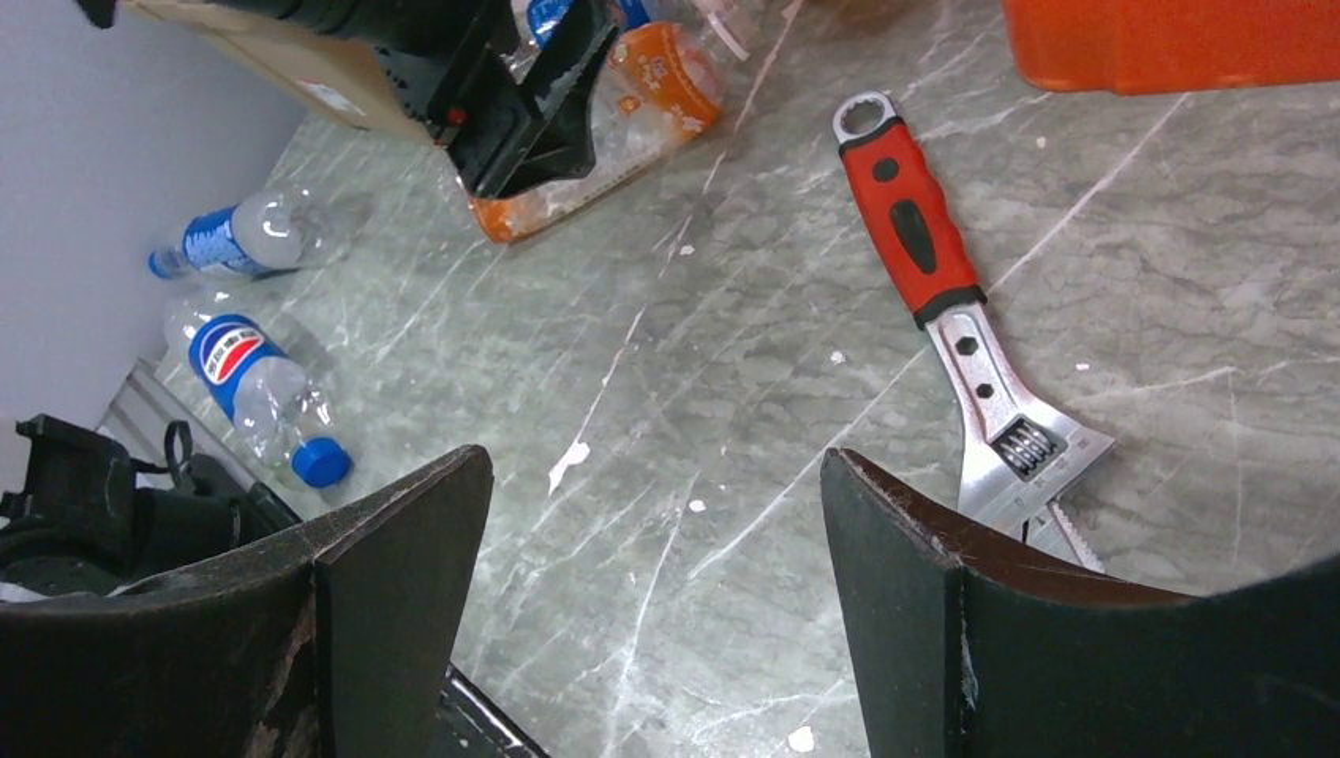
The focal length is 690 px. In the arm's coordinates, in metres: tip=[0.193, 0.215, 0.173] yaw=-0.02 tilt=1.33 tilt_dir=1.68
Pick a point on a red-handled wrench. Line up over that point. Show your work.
Red-handled wrench: pixel (1031, 449)
Spot straight below the gripper: (865, 565)
Error right in the image: about 0.069 m
Error up in the image: about 0.034 m
Image right, in the arm's axes = (cos(yaw), sin(yaw)) = (cos(-0.02), sin(-0.02)) = (1.000, -0.020)
Image up, in the arm's axes = (-sin(yaw), cos(yaw)) = (0.020, 1.000)
Move = error right * image right + error up * image up = 0.069 * (1.000, -0.020) + 0.034 * (0.020, 1.000) = (0.070, 0.033) m
Target = tip + move = (0.193, 0.215) + (0.070, 0.033) = (0.263, 0.248) m
Distance to move = sqrt(0.070^2 + 0.033^2) = 0.077 m
Lined up to begin with (within 0.02 m)? 0.077 >= 0.02, so no
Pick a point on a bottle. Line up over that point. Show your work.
Bottle: pixel (272, 398)
Spot straight below the gripper: (865, 565)
Error right in the image: about -0.377 m
Error up in the image: about 0.132 m
Image right, in the arm's axes = (cos(yaw), sin(yaw)) = (cos(-0.02), sin(-0.02)) = (1.000, -0.020)
Image up, in the arm's axes = (-sin(yaw), cos(yaw)) = (0.020, 1.000)
Move = error right * image right + error up * image up = -0.377 * (1.000, -0.020) + 0.132 * (0.020, 1.000) = (-0.374, 0.140) m
Target = tip + move = (0.193, 0.215) + (-0.374, 0.140) = (-0.181, 0.355) m
Distance to move = sqrt((-0.374)^2 + 0.140^2) = 0.399 m
Lined up to begin with (within 0.02 m)? 0.399 >= 0.02, so no
